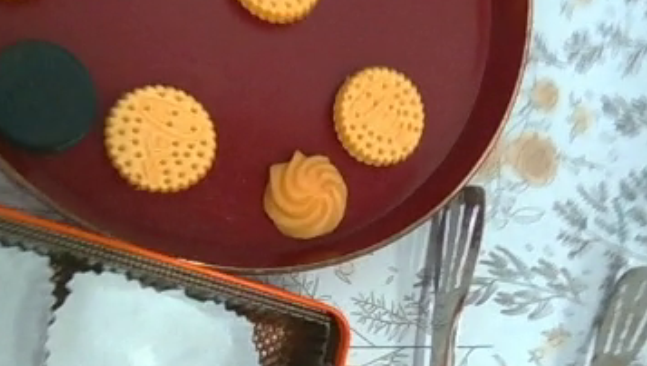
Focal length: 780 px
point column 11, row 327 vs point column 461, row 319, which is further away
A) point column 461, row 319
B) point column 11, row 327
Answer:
A
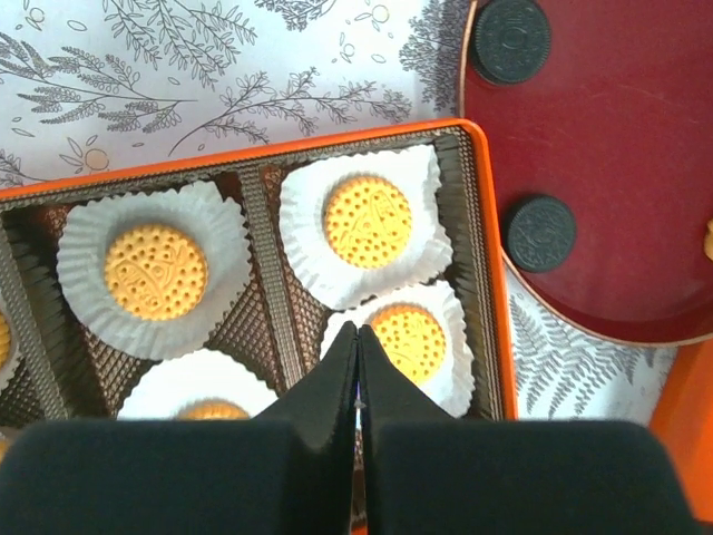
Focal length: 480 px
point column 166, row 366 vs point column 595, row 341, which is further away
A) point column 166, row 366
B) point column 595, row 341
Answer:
B
